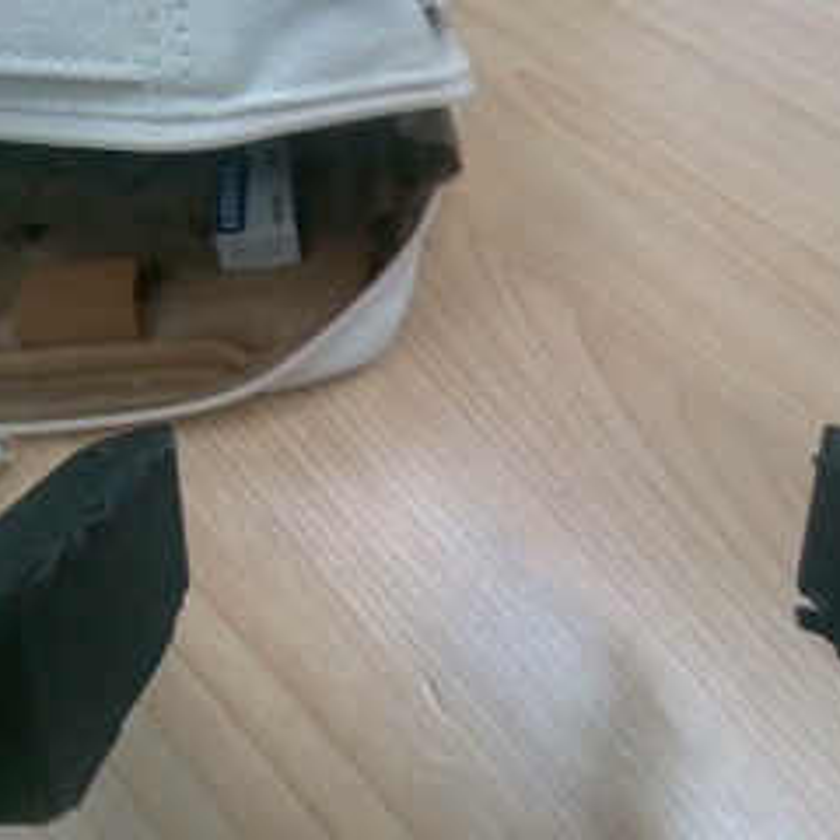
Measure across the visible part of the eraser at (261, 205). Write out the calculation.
Physical size ≈ 1.6 cm
Edge pixels: (218, 211), (291, 202)
Apparent size = √((291 - 218)² + (211 - 202)²) = 74 px
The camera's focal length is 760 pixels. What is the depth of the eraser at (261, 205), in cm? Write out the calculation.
Distance from the camera = focal length × physical size / apparent size = 760 × 1.6 / 74 = 16.4 cm
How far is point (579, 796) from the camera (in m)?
0.131
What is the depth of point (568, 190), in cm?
19.9
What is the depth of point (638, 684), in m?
0.140
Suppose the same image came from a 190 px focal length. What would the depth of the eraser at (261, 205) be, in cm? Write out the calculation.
Distance from the camera = focal length × physical size / apparent size = 190 × 1.6 / 74 = 4.1 cm
